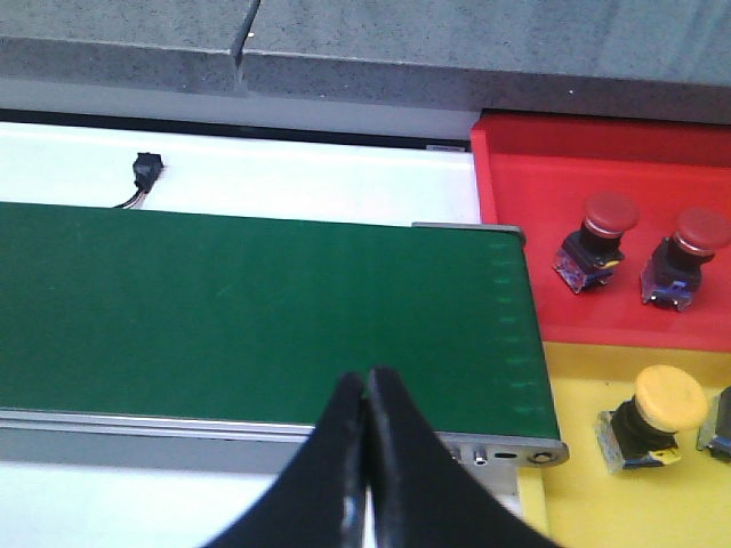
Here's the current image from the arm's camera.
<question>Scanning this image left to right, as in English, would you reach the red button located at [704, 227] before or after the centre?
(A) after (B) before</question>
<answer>A</answer>
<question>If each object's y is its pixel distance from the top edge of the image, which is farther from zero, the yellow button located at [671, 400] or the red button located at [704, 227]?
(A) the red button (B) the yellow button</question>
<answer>B</answer>
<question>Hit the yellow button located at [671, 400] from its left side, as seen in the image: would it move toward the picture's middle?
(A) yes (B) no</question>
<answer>B</answer>
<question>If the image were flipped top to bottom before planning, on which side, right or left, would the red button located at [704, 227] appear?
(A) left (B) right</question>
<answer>B</answer>
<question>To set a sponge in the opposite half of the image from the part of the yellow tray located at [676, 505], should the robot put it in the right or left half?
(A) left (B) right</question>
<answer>A</answer>
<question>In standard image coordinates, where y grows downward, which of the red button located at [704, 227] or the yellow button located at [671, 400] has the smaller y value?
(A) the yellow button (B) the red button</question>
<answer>B</answer>
